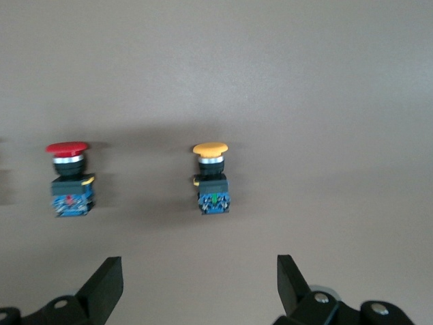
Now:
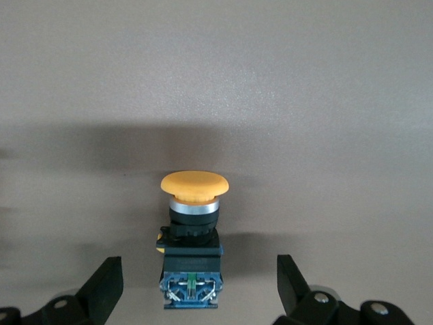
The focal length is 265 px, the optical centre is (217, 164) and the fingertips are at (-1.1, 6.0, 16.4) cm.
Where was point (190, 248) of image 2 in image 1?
[211, 181]
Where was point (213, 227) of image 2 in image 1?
[222, 169]
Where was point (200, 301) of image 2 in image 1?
[219, 209]
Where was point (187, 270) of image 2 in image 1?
[211, 192]
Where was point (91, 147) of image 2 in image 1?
[148, 135]
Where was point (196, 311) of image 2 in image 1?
[218, 216]
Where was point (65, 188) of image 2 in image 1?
[138, 160]
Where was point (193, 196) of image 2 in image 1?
[210, 153]
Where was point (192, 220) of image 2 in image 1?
[211, 166]
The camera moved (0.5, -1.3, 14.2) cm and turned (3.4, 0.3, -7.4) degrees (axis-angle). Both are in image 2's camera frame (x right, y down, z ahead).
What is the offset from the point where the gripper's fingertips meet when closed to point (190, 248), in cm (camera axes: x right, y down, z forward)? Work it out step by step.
Same point in image 1: (211, 181)
Lens distortion: small
With the camera's turn undone = (211, 181) rotated by (-3.4, -0.3, 7.4) degrees = (206, 196)
Disparity in y = 196 - 248 = -52 px
Pixels from centre = 196 - 164 = 32 px
Depth = (focal length * move down - pixels from centre * move ahead) / disparity = (265 * (-1.3) - 32 * 14.2) / (-52) = (-344.5 - 454.4) / (-52) = -798.9 / (-52) = 15.4 cm
Right of the camera = (x - centre x) * depth / focal length = (190 - 217) * 15.4 / 265 = -1.6 cm
Down from the camera = (y - centre y) * depth / focal length = (248 - 164) * 15.4 / 265 = 4.9 cm
Offset = (right, down, depth) - fingertips = (-1.6, 4.9, 15.4) - (-1.1, 6.0, 16.4) = (-0.5, -1.1, -1.0) cm
Would closing now pinch that exact spot? maybe
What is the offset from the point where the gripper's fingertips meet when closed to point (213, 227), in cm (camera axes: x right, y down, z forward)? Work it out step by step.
Same point in image 1: (222, 169)
Lens distortion: small
With the camera's turn undone = (222, 169) rotated by (-3.4, -0.3, 7.4) degrees = (219, 185)
Disparity in y = 185 - 227 = -42 px
Pixels from centre = 185 - 164 = 21 px
Depth = (focal length * move down - pixels from centre * move ahead) / disparity = (265 * (-1.3) - 21 * 14.2) / (-42) = (-344.5 - 298.2) / (-42) = -642.7 / (-42) = 15.3 cm
Right of the camera = (x - centre x) * depth / focal length = (213 - 217) * 15.3 / 265 = -0.2 cm
Down from the camera = (y - centre y) * depth / focal length = (227 - 164) * 15.3 / 265 = 3.6 cm
Offset = (right, down, depth) - fingertips = (-0.2, 3.6, 15.3) - (-1.1, 6.0, 16.4) = (0.9, -2.4, -1.1) cm
Would closing now pinch that exact spot? no
